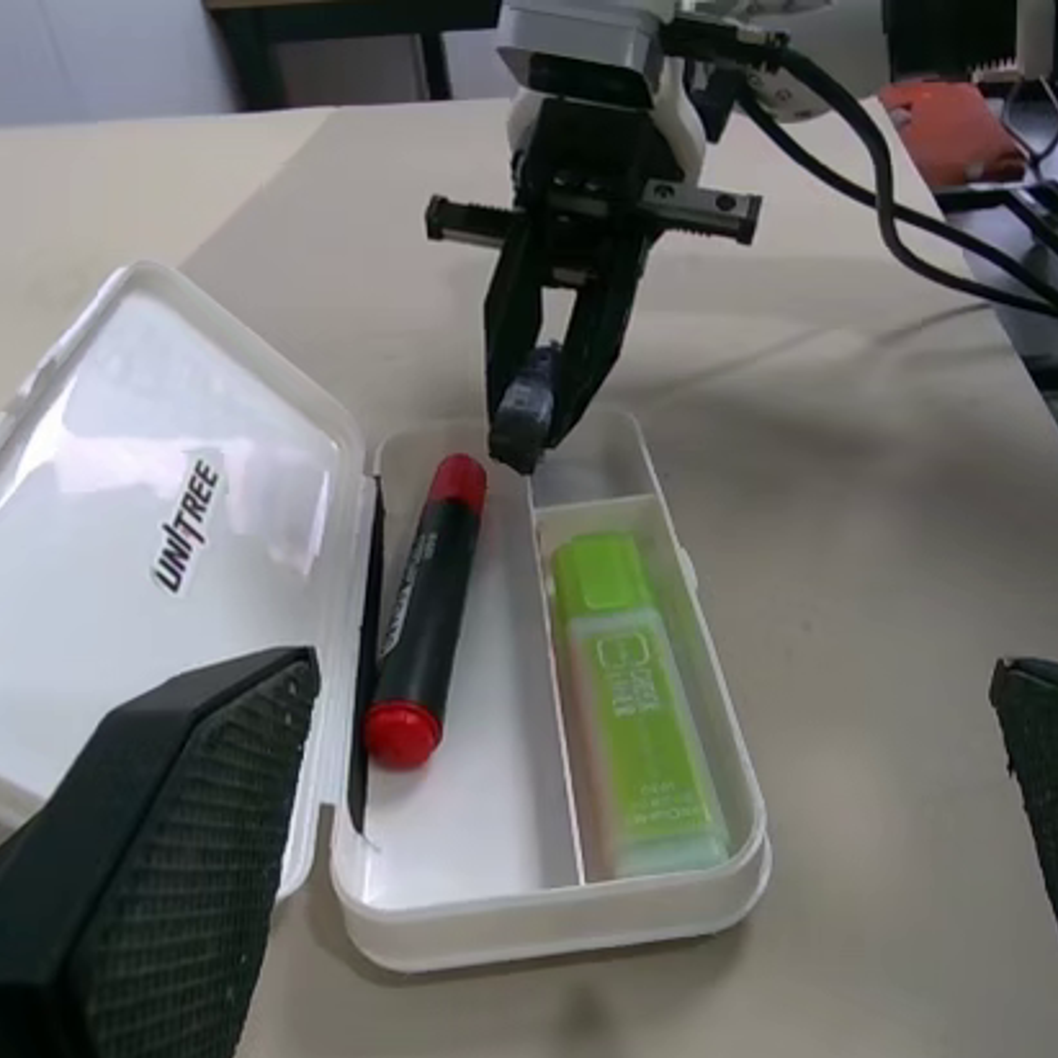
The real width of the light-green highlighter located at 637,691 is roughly 2.8 cm.
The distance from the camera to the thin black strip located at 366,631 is 26.3 cm.
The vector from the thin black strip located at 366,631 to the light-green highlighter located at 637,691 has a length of 7.7 cm.
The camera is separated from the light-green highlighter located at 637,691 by 23.1 cm.
